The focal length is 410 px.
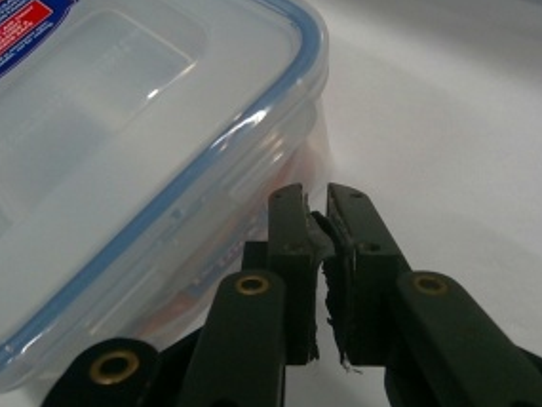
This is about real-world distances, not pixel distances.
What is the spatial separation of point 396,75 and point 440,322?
138 mm

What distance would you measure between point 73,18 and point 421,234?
13.5 centimetres

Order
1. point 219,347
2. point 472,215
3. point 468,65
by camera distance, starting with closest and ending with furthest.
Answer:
point 219,347 → point 472,215 → point 468,65

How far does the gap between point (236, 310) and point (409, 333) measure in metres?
0.027

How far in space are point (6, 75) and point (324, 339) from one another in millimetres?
128

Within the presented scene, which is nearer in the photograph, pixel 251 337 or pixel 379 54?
pixel 251 337

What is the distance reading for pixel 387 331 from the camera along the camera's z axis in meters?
0.076

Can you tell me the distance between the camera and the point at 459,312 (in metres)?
0.063

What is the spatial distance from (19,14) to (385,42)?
5.59 inches

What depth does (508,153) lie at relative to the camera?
0.485ft

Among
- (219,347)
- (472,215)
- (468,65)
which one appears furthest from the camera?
(468,65)

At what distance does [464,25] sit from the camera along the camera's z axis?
0.176 m

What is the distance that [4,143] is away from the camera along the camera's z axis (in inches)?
4.58

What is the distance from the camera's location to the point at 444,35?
177mm

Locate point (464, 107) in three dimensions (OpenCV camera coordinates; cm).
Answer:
(7.7, -3.8, 16.0)

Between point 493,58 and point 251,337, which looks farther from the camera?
point 493,58

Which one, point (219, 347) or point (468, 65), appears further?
point (468, 65)

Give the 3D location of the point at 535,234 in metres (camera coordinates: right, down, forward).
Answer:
(0.088, 0.010, 0.134)

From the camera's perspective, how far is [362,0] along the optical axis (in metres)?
0.197

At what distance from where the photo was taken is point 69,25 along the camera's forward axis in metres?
0.129

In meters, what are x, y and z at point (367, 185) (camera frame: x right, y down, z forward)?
(0.037, -0.007, 0.156)

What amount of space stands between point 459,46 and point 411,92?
30 millimetres

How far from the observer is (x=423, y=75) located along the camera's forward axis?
171 millimetres
